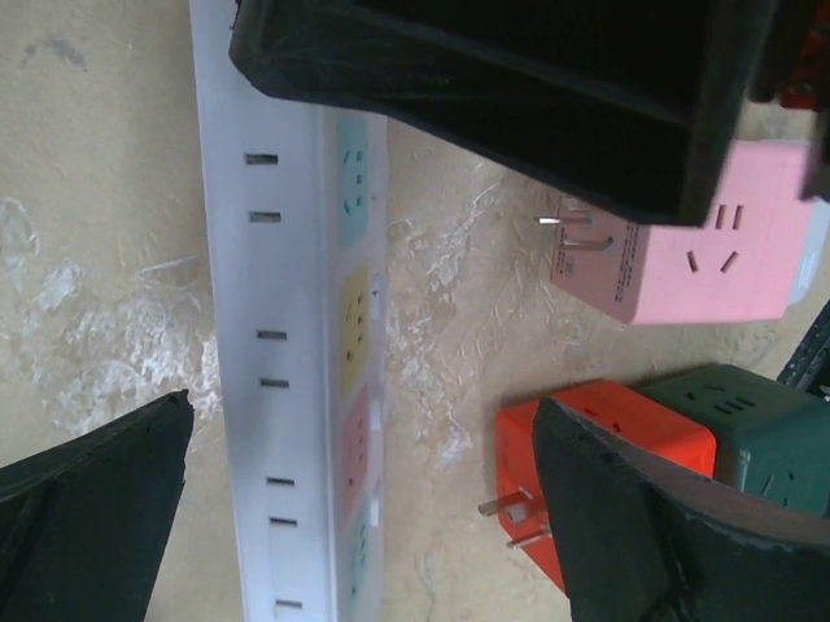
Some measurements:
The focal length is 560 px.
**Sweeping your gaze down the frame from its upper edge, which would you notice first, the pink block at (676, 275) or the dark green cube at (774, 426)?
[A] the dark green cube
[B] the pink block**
B

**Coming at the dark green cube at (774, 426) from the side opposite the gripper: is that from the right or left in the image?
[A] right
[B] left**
A

